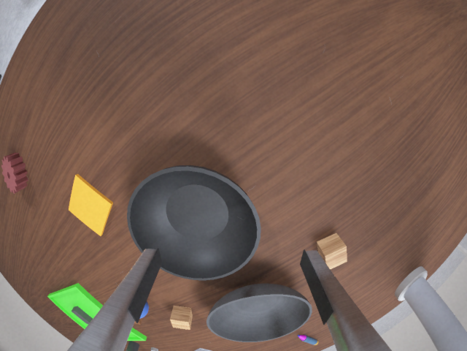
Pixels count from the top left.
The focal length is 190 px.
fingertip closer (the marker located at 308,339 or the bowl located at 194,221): the bowl
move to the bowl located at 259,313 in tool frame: 4 centimetres to the right, then 20 centimetres down, then 9 centimetres forward
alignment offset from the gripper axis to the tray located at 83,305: 32 centimetres to the left, then 28 centimetres down
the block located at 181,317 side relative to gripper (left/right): left
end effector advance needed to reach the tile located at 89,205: 9 centimetres
